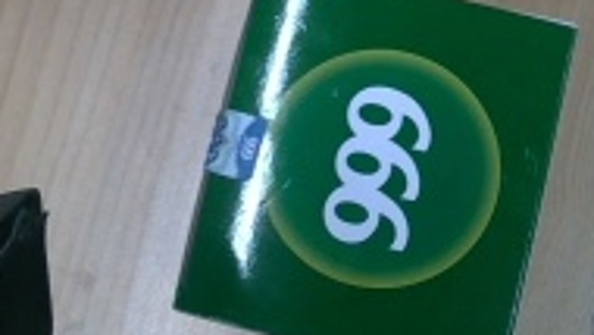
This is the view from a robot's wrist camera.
The point at (448, 295): more than 40 cm from the lens or not? Yes or no?
no

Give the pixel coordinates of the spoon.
not in the image

Compute the depth of the point at (64, 264) in camera coordinates.
22.4 cm

Guess how far the green box seen at (379, 192) is from the lens.
15.0 cm

